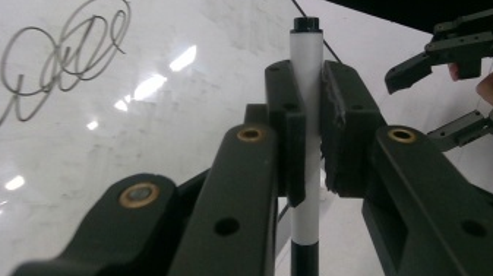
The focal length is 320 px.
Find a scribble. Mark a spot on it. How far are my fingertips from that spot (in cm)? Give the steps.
Where the fingertips would meet: pixel (300, 104), depth ≈ 10.8 cm
Scribble: pixel (76, 57), depth ≈ 18.6 cm
Forward = object depth − fingertip depth = 18.6 − 10.8 = 7.8 cm
Right of the fingertips ≈ -12.9 cm
Down from the fingertips ≈ -3.1 cm
Distance = √(forward² + right² + down²) = √(7.8² + (-12.9)² + (-3.1)²) = 15.4 cm
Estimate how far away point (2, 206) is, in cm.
15.2
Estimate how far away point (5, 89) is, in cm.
16.4
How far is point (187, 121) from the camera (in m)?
0.213
